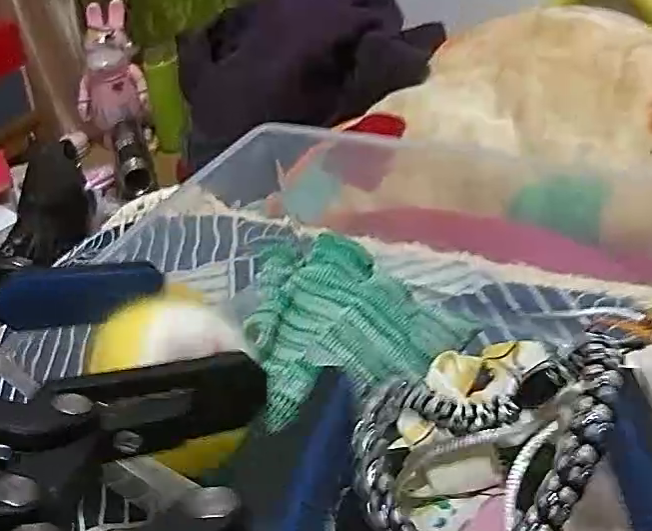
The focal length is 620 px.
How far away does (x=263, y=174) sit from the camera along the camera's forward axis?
0.281m

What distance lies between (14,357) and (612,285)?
0.728 ft

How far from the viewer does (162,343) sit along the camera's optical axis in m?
0.158

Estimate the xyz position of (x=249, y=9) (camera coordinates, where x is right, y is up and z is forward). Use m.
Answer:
(-0.131, 0.382, 0.882)

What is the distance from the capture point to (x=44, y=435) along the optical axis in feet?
0.333

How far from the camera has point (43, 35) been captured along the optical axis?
159.8 cm

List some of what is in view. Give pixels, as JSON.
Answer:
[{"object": "braided black-and-white cord", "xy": [491, 473]}]

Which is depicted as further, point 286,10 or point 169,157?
point 169,157

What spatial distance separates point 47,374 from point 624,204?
210 mm

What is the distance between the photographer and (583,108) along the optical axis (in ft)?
1.957

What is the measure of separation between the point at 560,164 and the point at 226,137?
55.3 centimetres

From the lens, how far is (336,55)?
0.680 metres

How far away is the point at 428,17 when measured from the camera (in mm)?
1563

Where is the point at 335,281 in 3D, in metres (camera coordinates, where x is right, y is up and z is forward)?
(0.003, -0.005, 0.210)

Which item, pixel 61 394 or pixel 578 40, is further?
pixel 578 40

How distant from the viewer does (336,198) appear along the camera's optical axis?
0.908 feet

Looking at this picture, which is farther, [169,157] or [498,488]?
[169,157]

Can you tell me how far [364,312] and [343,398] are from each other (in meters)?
0.091
